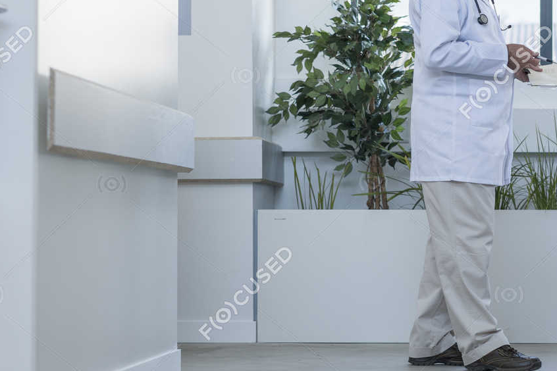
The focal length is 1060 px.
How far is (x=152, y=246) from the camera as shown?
3.21 metres

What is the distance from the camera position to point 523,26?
5.29 meters

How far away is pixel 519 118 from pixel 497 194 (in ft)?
1.70

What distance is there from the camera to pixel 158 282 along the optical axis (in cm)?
327

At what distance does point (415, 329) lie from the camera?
363cm

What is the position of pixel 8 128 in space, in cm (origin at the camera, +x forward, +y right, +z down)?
(235, -59, -13)

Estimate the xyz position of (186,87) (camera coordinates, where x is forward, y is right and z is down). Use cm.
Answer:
(467, -40, -43)

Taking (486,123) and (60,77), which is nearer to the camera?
(60,77)

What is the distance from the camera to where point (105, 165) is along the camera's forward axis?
2811 millimetres

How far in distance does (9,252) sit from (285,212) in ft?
7.49

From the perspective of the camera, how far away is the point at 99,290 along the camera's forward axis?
2757 millimetres

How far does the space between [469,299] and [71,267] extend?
1.41 meters

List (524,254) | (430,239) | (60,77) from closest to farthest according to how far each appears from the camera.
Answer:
(60,77) → (430,239) → (524,254)

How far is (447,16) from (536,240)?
1.40 m

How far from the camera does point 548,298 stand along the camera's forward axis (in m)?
4.42

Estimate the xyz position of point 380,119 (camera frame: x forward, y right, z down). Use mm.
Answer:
(4665, 450, -292)

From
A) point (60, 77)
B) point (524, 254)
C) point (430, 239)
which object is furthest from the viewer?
point (524, 254)

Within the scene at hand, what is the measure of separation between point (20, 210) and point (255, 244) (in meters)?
2.33

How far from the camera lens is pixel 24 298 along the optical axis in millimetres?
2334

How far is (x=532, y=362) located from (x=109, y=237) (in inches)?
57.5

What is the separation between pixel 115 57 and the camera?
2.89 m

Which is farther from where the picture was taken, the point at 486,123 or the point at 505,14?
the point at 505,14

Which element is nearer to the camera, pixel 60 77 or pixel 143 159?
pixel 60 77
